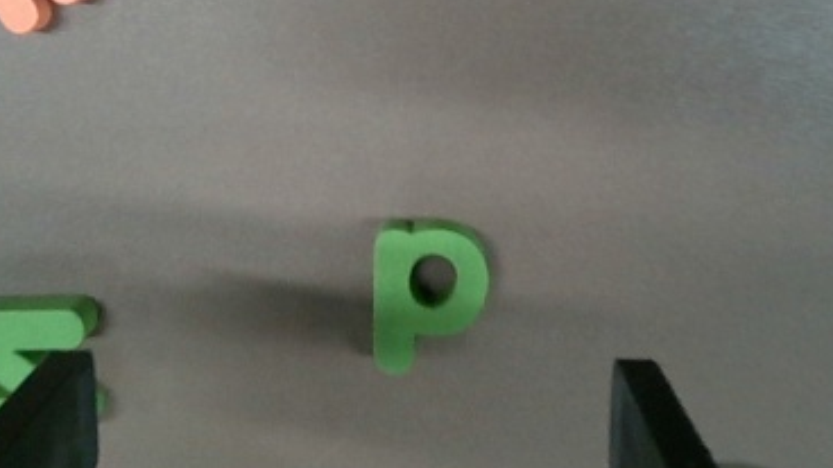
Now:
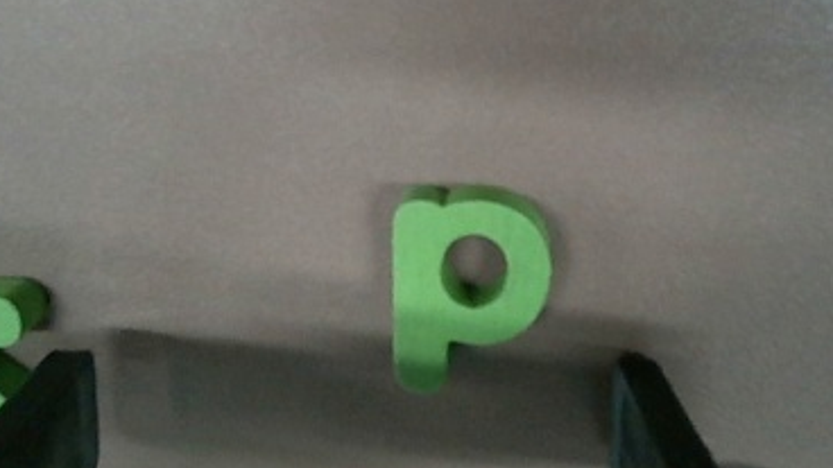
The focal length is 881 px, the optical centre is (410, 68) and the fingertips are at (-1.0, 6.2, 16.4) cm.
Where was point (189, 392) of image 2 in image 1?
[213, 382]
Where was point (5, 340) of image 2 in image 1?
[70, 344]
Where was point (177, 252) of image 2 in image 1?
[206, 270]
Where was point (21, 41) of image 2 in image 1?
[89, 112]
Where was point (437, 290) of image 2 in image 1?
[405, 296]
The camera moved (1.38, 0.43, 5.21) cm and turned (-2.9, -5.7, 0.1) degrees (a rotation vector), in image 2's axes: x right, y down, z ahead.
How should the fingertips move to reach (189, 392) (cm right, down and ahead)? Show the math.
Match in image 1: (213, 382)
Lens distortion: small
Corrected for the turn = (213, 382) rotated by (2.9, 5.7, -0.1) degrees = (306, 328)
Disparity in x = 306 - 189 = 117 px
Pixels from centre = 306 - 410 = -104 px
Depth = (focal length * move right - pixels from centre * move ahead) / disparity = (881 * 1.38 - (-104) * 5.21) / 117 = (1215.78 - (-541.84)) / 117 = 1757.62 / 117 = 15.0 cm
Right of the camera = (x - centre x) * depth / focal length = (189 - 410) * 15.0 / 881 = -3.8 cm
Down from the camera = (y - centre y) * depth / focal length = (392 - 68) * 15.0 / 881 = 5.5 cm
Offset = (right, down, depth) - fingertips = (-3.8, 5.5, 15.0) - (-1.0, 6.2, 16.4) = (-2.8, -0.7, -1.4) cm
Is that point where the fingertips would close? maybe
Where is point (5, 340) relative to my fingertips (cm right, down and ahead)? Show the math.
Match in image 1: (70, 344)
Lens distortion: small
Corrected for the turn = (70, 344) rotated by (2.9, 5.7, -0.1) degrees = (172, 288)
Disparity in x = 172 - 5 = 167 px
Pixels from centre = 172 - 410 = -238 px
Depth = (focal length * move right - pixels from centre * move ahead) / disparity = (881 * 1.38 - (-238) * 5.21) / 167 = (1215.78 - (-1239.98)) / 167 = 2455.76 / 167 = 14.7 cm
Right of the camera = (x - centre x) * depth / focal length = (5 - 410) * 14.7 / 881 = -6.8 cm
Down from the camera = (y - centre y) * depth / focal length = (340 - 68) * 14.7 / 881 = 4.5 cm
Offset = (right, down, depth) - fingertips = (-6.8, 4.5, 14.7) - (-1.0, 6.2, 16.4) = (-5.8, -1.7, -1.7) cm
Is that point where the fingertips would close? no
